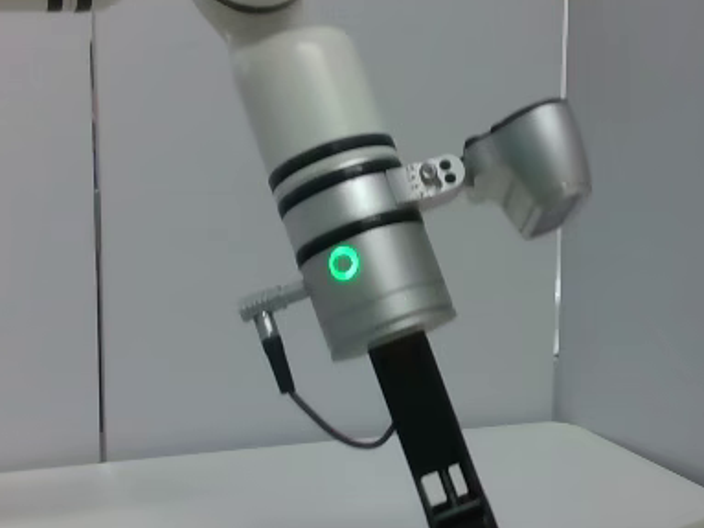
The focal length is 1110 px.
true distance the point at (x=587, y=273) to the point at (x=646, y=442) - 15 cm.
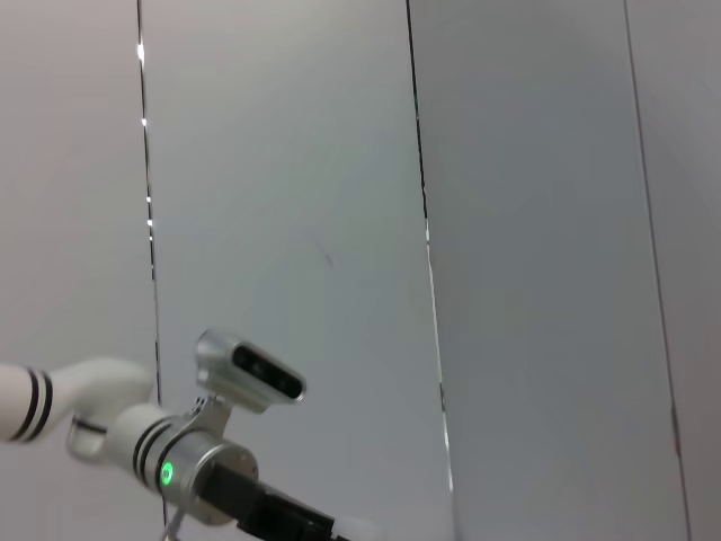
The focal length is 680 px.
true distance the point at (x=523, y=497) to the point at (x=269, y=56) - 66 cm.
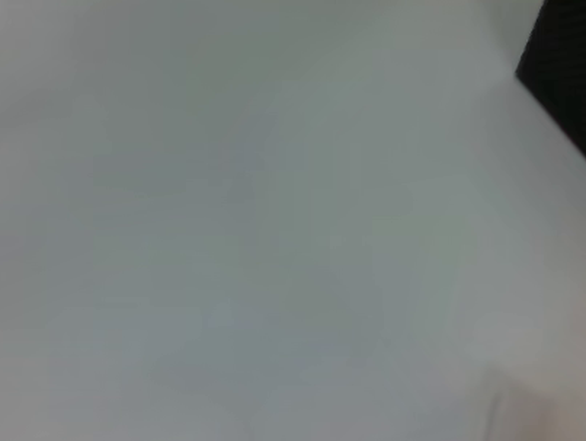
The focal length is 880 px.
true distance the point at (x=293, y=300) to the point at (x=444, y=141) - 6 cm.
